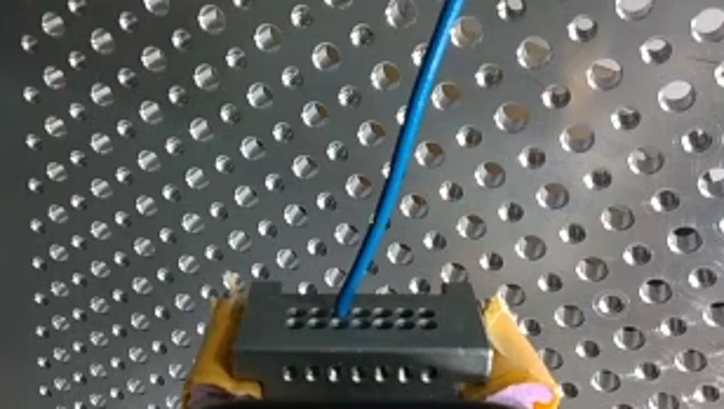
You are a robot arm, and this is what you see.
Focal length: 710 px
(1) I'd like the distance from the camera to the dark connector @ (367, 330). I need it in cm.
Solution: 11.8 centimetres
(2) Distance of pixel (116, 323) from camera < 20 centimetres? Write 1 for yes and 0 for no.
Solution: 0
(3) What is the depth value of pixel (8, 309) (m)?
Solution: 0.329 metres
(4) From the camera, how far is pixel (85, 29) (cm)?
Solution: 24.6 centimetres
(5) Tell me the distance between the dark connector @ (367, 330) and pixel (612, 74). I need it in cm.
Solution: 12.1 centimetres
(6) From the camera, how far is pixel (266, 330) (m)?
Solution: 0.118 metres
